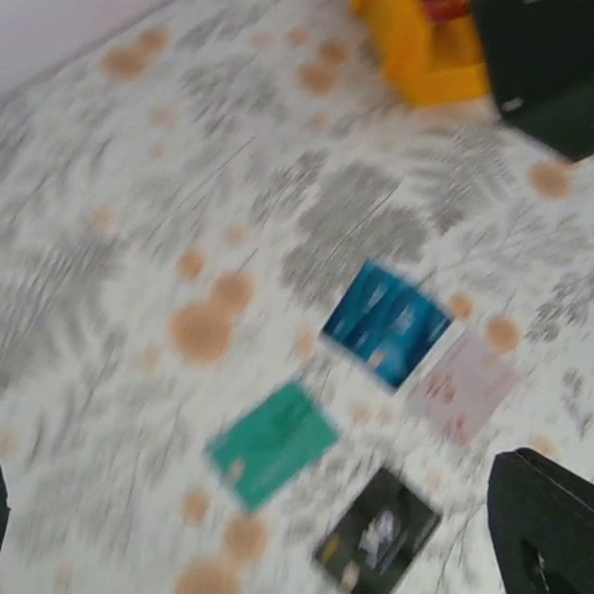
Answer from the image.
- Checking alignment with the thin card at (386, 526): does the arm go left or right?
- Right.
- gripper pushed 40 centimeters where it points... still short of the blue card at (386, 324)? Return a boolean.
- False
- fingertips—the teal-green card at (280, 437) distance? No need to be exact.
- Approximately 32 centimeters.
- how far left-right is the blue card at (386, 324) relative to the hand
No need to be exact.
- Right: 11 centimeters.
- How much distance separates the camera from the thin card at (386, 526)? No need to be exact.
- Approximately 39 centimeters.
- Up or down, going by the wrist camera, to point the end effector at the thin card at (386, 526)?
- Down.
